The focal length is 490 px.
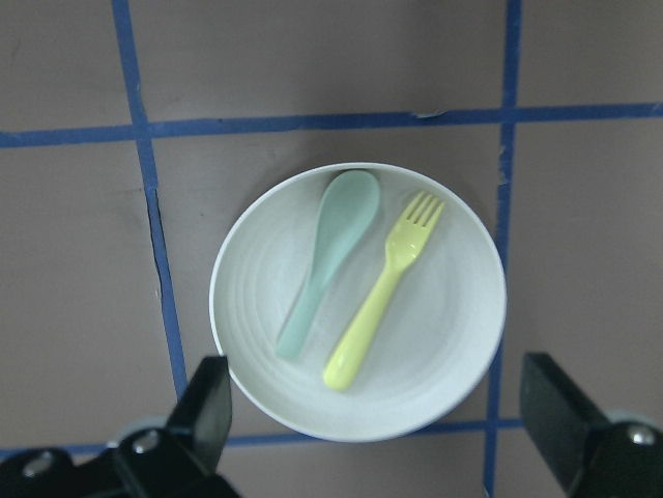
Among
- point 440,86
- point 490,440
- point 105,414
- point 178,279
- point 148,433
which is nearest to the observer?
point 148,433

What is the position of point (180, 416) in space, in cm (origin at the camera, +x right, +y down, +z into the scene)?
(-3.6, 3.8, 11.0)

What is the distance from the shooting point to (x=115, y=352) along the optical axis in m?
0.355

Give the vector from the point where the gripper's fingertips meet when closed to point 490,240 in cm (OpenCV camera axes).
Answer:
(8.8, -4.3, 16.2)

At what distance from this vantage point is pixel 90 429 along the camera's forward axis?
37.3cm

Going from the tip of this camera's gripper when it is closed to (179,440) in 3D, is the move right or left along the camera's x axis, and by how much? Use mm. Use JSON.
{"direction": "left", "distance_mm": 46}

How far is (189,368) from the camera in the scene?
36.3 cm

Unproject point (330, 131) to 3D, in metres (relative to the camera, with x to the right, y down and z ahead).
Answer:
(-0.006, -0.075, 0.314)

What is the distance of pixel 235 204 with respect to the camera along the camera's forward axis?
1.072 ft

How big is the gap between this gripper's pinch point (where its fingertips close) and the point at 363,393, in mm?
221

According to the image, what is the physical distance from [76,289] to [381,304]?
0.214 meters

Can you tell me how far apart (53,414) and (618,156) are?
45.1cm

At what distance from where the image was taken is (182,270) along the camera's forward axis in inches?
13.34

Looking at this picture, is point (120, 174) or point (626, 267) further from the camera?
point (626, 267)

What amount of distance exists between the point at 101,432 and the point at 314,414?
0.553 ft

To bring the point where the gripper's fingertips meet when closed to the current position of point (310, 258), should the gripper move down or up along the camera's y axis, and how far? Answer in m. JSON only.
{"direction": "up", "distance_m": 0.031}

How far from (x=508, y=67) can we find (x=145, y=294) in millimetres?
287

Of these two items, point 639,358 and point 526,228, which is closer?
point 526,228

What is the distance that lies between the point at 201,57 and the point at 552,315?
30.4 centimetres

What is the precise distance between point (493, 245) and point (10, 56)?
1.059ft

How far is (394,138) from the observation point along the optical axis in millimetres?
318

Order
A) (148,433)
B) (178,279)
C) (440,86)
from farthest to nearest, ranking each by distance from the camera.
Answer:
(178,279), (440,86), (148,433)

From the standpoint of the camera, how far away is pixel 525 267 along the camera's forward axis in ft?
1.150

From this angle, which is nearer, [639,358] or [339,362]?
[339,362]

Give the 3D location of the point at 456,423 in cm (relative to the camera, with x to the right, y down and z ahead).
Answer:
(9.4, 14.2, 39.0)

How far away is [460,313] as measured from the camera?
0.360 m

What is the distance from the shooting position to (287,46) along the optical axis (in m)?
0.298
